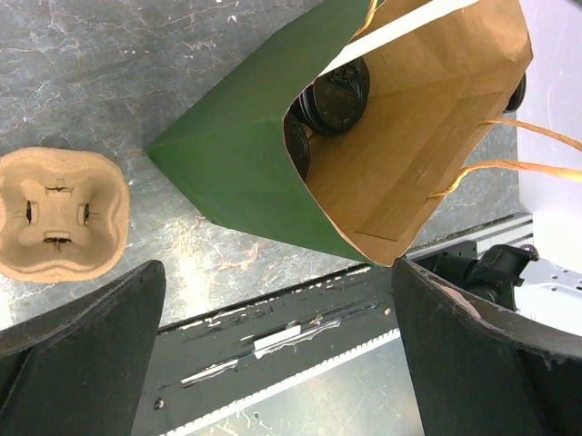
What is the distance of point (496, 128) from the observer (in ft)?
2.432

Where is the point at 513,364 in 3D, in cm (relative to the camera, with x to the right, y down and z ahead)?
(4.1, 2.7, 7.2)

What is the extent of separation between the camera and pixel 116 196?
1.074ft

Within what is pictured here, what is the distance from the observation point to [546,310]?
0.510m

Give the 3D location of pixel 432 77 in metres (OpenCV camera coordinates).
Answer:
(0.130, -0.129, 0.363)

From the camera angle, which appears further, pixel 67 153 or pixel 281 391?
pixel 281 391

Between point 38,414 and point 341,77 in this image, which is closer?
point 38,414

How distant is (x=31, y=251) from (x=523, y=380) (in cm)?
35.5

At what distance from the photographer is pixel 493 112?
28.1 centimetres

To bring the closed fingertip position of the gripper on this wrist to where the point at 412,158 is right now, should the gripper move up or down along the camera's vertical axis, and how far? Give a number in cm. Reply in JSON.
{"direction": "up", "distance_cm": 6.5}

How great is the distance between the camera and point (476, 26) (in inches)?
12.01

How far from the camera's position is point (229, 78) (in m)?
0.405

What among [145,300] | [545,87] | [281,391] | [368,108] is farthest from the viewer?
[545,87]

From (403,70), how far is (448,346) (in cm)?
33.8

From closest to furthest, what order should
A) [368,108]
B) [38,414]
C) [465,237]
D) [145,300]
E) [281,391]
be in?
[38,414] < [145,300] < [368,108] < [281,391] < [465,237]

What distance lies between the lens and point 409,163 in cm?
30.2

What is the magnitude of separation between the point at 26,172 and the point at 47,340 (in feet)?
0.953

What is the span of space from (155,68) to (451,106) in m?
0.292

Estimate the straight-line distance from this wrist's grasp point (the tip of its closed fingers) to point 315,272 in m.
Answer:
0.393

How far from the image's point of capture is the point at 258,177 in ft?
0.781

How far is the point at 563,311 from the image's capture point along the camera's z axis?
0.494 m

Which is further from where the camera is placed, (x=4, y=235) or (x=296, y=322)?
(x=296, y=322)

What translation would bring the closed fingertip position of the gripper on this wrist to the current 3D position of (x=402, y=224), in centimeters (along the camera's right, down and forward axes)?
(7.7, -1.5, 10.5)

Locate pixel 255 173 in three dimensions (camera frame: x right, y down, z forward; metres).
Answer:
(-0.021, -0.027, 0.237)

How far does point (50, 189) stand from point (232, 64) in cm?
23.8

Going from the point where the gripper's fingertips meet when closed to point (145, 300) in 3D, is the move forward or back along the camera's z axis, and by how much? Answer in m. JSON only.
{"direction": "back", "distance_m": 0.024}

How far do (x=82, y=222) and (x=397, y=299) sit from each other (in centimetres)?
30.8
